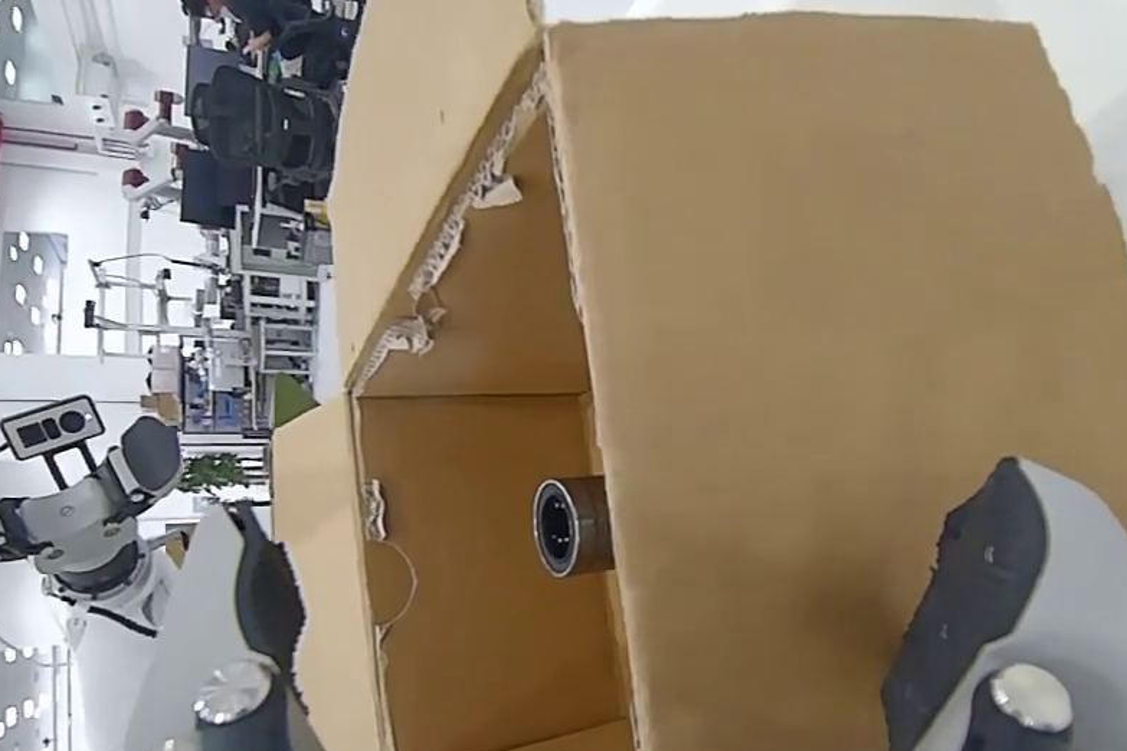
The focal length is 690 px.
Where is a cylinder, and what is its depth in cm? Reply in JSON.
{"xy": [562, 528], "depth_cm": 36.0}
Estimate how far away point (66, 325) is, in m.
5.660
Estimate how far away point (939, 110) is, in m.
0.146
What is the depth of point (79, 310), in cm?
565.8
